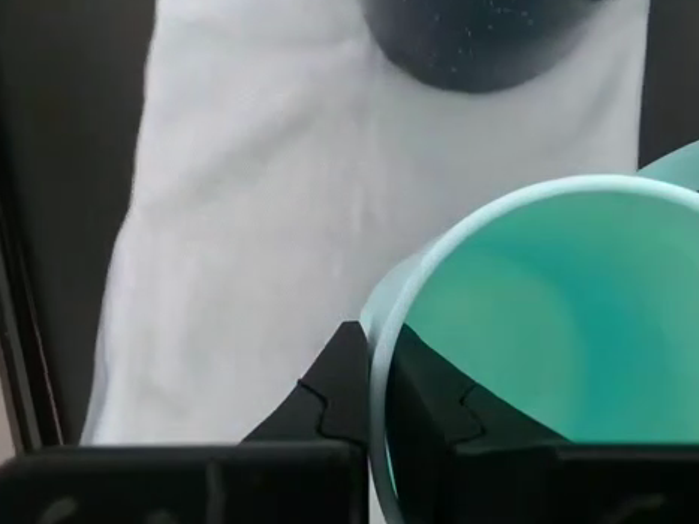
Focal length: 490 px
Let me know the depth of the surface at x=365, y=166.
19.7 cm, roughly.

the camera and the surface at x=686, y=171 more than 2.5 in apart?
yes

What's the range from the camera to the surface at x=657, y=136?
20.5 cm, roughly.

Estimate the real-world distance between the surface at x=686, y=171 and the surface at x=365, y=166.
I'd say 10.9 cm.

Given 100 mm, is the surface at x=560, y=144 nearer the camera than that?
no

